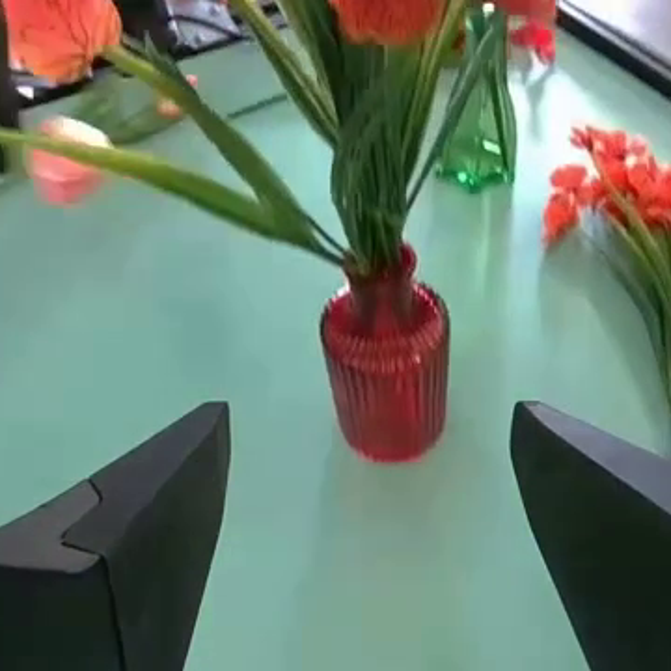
- Looking at this frame, how far are the fingertips from the red vase at (383,323)? (Unit: millimeters)
- 149 mm.
